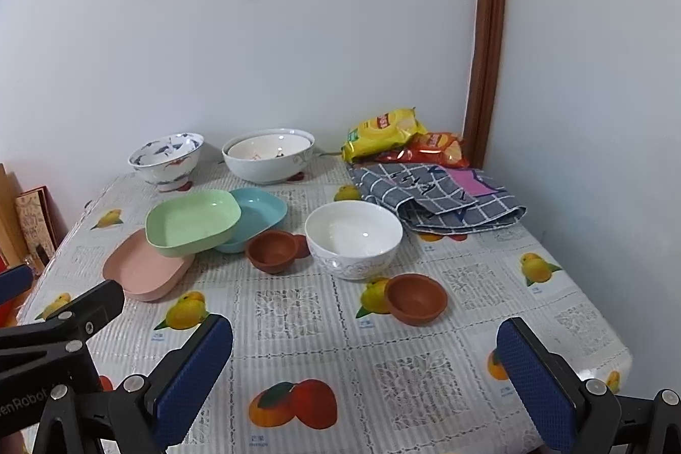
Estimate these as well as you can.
Question: After flipping this image so top swaps with bottom, is the green plate @ (200, 220) on the left or right?
Answer: left

Question: Measuring sideways from the green plate @ (200, 220), which edge of the frame, right or left, could a ruler reach in the shortest distance?
Answer: left

